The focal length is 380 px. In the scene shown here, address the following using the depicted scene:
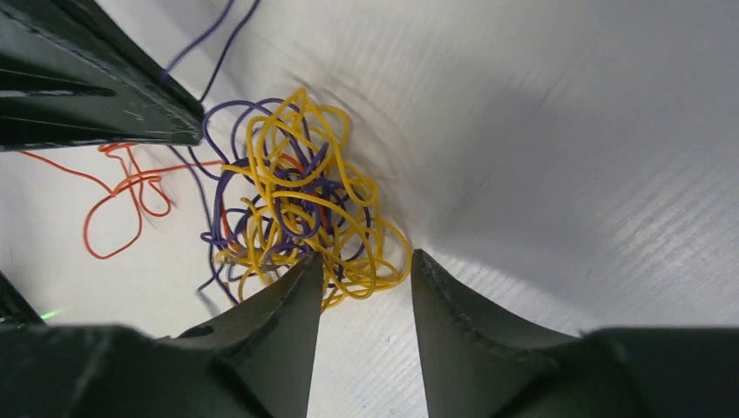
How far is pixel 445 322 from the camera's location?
0.263 ft

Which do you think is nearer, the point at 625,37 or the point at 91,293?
the point at 625,37

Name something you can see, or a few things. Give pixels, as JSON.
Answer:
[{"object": "separate orange wire", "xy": [122, 200]}]

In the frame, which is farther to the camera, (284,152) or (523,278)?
(284,152)

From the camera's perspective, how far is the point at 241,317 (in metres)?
0.081

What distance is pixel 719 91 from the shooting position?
0.349ft

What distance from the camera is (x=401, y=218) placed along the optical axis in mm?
169

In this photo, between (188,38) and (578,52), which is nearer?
(578,52)

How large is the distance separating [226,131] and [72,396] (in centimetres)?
19.4

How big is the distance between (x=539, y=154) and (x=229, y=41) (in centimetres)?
15.4

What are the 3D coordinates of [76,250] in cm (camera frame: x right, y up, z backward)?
(-27.2, -3.5, -34.5)

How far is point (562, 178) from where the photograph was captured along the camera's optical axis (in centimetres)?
13.2

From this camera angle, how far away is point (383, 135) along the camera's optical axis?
6.32 inches

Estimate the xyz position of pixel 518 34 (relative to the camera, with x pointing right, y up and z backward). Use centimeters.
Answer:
(5.0, 6.0, -12.6)

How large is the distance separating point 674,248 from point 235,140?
198 millimetres

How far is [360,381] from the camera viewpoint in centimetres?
21.4

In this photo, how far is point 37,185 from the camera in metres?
0.344
